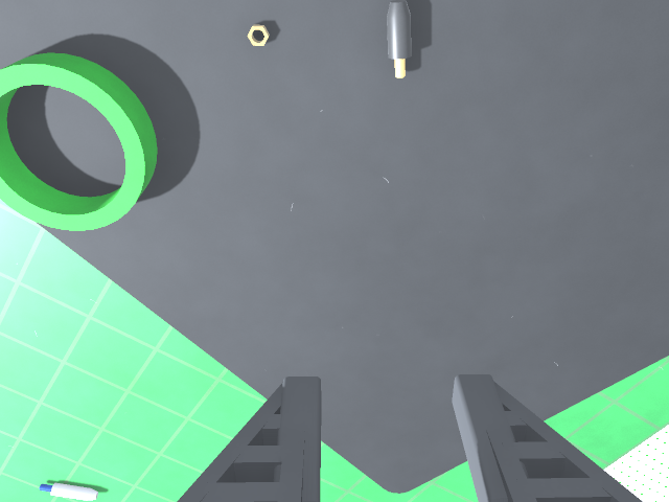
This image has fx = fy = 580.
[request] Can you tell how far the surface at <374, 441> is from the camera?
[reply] The distance from the camera to the surface at <374, 441> comes out to 46.8 centimeters.
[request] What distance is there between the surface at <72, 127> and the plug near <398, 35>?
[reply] The direct distance between the surface at <72, 127> and the plug near <398, 35> works out to 19.3 centimeters.
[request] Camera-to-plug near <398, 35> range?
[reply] The image puts the plug near <398, 35> at a depth of 29.3 centimeters.
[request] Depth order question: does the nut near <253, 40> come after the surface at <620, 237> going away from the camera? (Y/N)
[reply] N
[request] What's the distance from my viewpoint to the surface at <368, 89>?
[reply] The surface at <368, 89> appears at a camera distance of 32.0 centimeters.
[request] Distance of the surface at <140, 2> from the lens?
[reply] The distance between the lens and the surface at <140, 2> is 29.9 centimeters.
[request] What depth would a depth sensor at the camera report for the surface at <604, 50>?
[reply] The estimated depth of the surface at <604, 50> from the camera is 30.6 centimeters.
